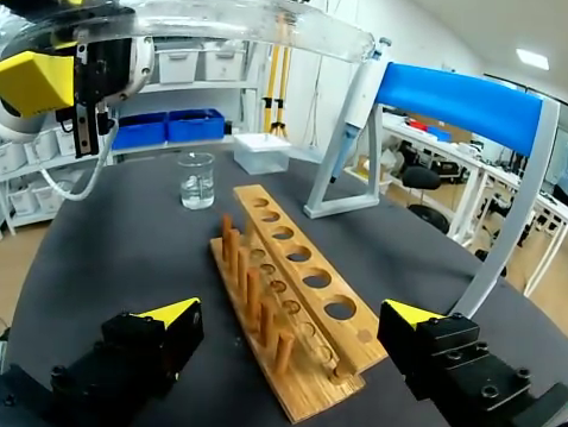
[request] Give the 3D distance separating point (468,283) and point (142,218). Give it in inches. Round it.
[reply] 21 in
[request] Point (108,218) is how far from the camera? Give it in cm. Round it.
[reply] 36 cm
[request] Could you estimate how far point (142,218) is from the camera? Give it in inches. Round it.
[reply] 15 in
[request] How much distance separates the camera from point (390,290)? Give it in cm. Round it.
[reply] 28 cm
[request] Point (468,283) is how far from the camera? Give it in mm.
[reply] 286 mm
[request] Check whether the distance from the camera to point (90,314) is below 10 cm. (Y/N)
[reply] N
